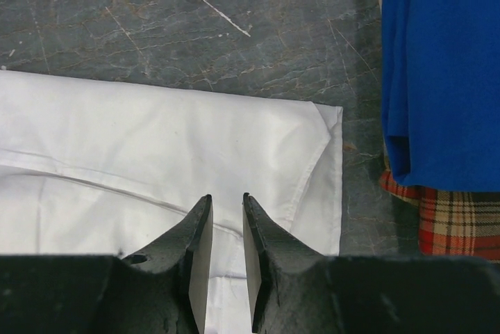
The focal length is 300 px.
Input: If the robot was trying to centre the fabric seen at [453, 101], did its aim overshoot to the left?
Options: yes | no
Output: yes
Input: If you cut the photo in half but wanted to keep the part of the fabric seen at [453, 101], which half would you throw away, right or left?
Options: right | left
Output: left
